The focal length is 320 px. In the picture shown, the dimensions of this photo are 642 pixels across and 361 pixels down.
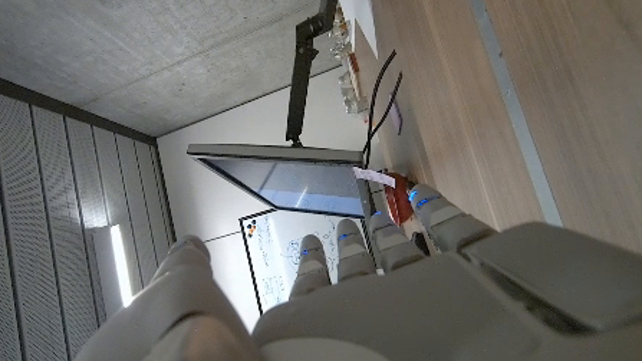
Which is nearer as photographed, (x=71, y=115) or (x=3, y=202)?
(x=3, y=202)

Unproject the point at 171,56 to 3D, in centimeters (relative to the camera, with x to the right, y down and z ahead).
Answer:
(-79.8, -60.3, 160.7)

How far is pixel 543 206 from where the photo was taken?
263 mm

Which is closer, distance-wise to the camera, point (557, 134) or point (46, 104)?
point (557, 134)

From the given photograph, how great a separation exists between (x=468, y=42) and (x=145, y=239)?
7.165ft

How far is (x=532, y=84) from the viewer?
240 millimetres

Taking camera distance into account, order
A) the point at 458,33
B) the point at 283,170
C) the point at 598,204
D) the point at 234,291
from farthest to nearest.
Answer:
the point at 234,291
the point at 283,170
the point at 458,33
the point at 598,204

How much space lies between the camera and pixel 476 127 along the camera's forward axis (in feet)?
1.108

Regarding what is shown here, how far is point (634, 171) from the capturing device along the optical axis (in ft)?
0.597

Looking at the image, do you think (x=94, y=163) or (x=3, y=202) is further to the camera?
(x=94, y=163)

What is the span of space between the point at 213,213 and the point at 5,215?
4.194 feet

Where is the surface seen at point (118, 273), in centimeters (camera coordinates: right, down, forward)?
(-109.3, 46.4, 154.0)

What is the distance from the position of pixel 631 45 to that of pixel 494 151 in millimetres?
151

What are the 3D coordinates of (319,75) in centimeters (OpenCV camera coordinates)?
(-3.1, -70.1, 239.3)

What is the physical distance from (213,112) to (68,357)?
1.688m

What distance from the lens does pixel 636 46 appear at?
0.164m

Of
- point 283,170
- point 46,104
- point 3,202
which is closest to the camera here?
point 283,170

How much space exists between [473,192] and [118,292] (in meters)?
1.761

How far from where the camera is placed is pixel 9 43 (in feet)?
3.740

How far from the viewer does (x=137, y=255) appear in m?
1.856

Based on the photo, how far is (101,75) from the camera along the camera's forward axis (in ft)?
5.016

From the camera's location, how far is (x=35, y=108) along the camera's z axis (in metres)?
1.414

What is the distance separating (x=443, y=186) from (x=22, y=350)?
1.600m
